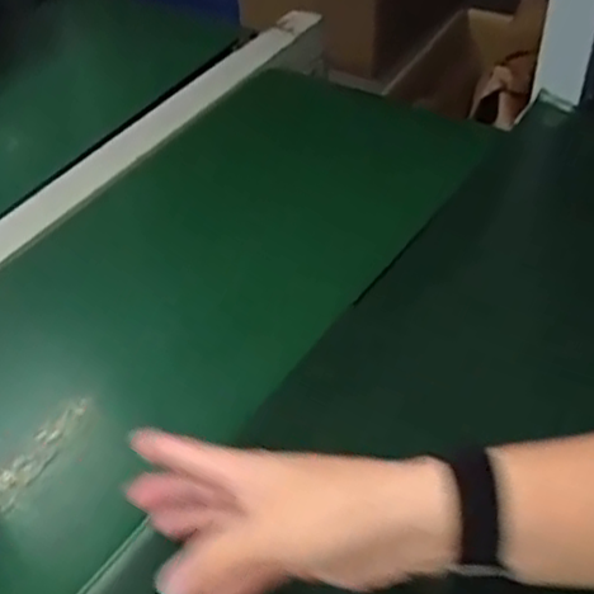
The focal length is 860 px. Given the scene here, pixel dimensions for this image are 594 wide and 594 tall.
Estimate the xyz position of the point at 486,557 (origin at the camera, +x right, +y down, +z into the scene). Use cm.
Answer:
(7.8, 10.8, 35.3)

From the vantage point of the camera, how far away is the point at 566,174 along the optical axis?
727mm

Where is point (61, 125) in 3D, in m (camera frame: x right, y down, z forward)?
(-0.281, -0.203, 1.025)

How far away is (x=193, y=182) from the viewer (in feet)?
3.371

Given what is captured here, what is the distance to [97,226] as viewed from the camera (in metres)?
1.095

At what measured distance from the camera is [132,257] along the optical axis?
1.141 m

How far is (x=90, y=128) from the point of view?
3.449 ft

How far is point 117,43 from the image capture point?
1011 millimetres

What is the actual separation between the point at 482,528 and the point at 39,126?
2.683 ft

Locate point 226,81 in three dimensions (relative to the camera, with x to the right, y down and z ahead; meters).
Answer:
(-0.076, -0.225, 0.924)

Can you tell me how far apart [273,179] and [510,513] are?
68.4 cm

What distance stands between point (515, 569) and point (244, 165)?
0.695m

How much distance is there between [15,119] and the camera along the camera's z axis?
998 mm

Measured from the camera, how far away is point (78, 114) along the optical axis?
1030mm

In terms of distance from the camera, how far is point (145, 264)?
3.799ft
